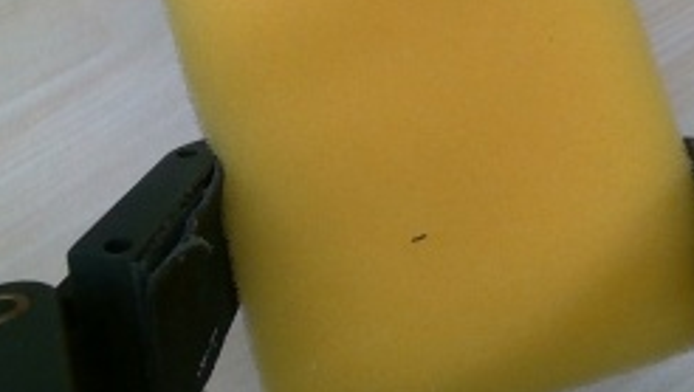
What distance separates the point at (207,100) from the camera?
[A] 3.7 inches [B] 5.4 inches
[A]
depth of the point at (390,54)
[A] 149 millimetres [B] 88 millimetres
[B]
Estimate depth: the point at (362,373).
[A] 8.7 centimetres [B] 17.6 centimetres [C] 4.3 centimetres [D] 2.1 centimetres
[A]
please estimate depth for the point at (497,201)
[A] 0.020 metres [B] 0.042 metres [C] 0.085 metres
[C]
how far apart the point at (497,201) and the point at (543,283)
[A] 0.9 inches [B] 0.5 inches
[B]
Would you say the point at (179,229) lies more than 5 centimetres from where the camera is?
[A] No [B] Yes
[B]
